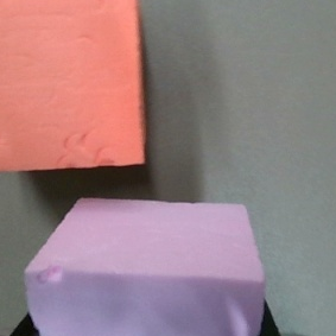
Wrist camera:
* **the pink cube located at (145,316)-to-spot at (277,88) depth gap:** 93 mm
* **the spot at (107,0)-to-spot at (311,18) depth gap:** 60 mm
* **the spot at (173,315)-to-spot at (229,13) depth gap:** 86 mm
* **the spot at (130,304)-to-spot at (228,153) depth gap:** 100 mm
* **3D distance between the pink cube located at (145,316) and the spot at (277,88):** 133 mm
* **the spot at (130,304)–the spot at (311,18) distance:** 155 mm
